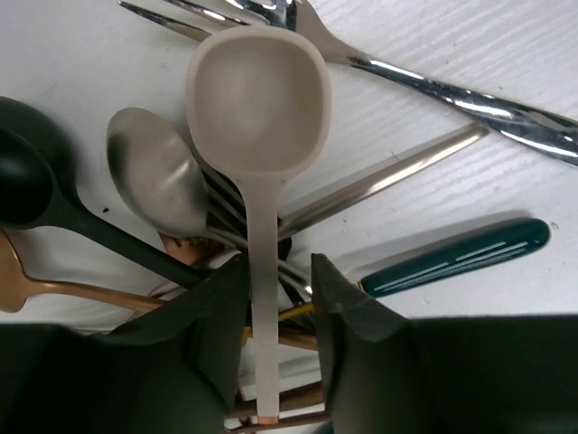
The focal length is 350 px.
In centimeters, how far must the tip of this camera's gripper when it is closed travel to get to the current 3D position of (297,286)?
2.1

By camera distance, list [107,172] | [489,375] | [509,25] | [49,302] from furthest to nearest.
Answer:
1. [49,302]
2. [107,172]
3. [509,25]
4. [489,375]

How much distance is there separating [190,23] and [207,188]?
0.059m

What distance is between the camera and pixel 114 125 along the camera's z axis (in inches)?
5.31

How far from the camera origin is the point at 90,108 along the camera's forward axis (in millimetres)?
136

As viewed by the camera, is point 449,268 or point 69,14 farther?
point 449,268

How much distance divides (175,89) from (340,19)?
6.5cm

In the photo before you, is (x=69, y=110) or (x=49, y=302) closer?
(x=69, y=110)

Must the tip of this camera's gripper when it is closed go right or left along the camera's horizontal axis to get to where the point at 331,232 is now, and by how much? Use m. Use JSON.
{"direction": "right", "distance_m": 0.024}

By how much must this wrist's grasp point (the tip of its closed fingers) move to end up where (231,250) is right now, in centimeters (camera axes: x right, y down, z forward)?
(-2.0, -0.4, 0.5)

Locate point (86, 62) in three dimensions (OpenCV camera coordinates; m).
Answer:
(-0.076, -0.059, 0.130)

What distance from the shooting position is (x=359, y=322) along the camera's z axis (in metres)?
0.075

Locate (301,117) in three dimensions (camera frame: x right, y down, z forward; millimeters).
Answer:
(3, -35, 118)

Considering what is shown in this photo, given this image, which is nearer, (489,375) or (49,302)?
(489,375)

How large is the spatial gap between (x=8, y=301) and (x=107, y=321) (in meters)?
0.043

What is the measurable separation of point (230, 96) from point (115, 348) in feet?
0.309

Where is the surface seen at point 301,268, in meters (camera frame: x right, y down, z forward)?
(0.004, 0.021, 0.165)

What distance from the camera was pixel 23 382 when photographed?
0.031 metres

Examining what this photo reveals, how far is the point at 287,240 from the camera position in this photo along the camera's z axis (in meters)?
0.157

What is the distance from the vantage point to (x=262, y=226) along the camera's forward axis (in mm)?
127

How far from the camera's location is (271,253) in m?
0.132

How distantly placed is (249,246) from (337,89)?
67 mm

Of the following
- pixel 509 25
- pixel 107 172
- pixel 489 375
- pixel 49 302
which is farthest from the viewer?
pixel 49 302

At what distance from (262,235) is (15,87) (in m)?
0.110

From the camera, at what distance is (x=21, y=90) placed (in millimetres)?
134

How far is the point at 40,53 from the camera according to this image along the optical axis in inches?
5.06

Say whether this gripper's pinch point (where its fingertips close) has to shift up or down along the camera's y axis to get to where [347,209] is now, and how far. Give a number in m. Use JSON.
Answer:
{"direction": "up", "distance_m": 0.022}
